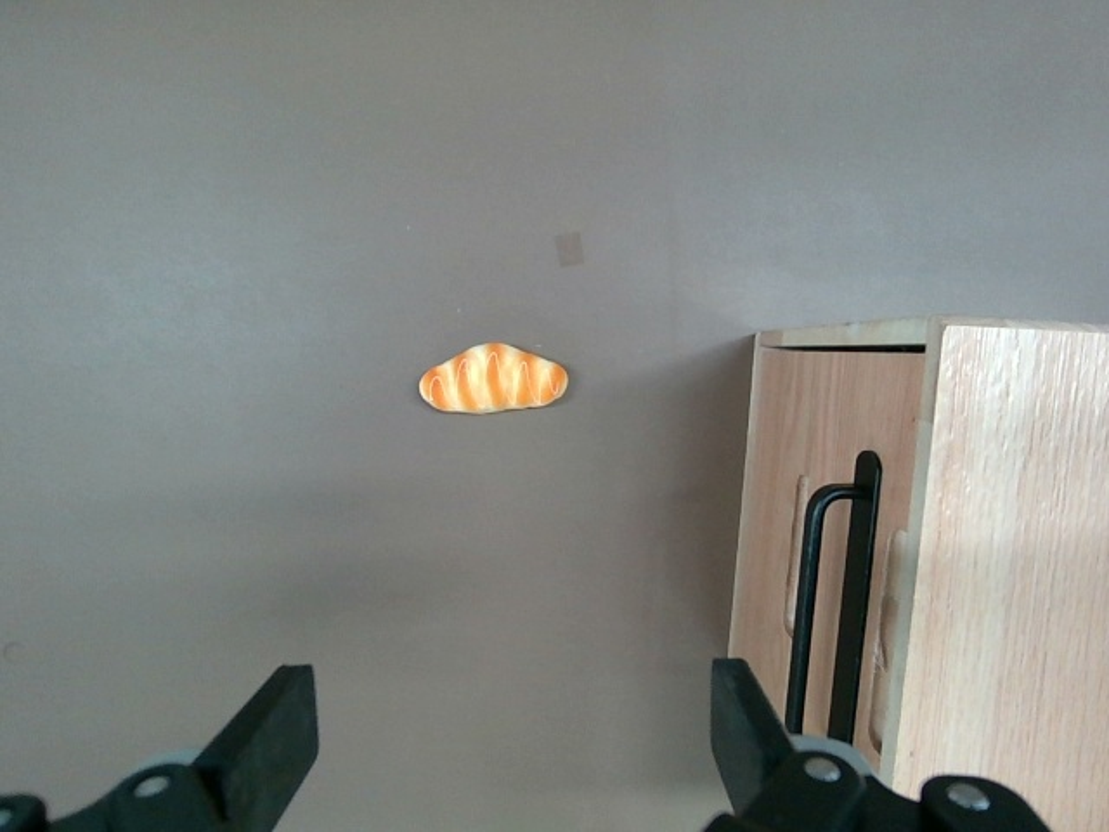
Edge to edge, the small striped bread roll at pixel (494,377) spans 6.3 cm.
Tip to tip, the small striped bread roll at pixel (494,377) measures about 13.5 cm.
From the lens, the black bar handle at pixel (855,588) is about 39.5 cm away.
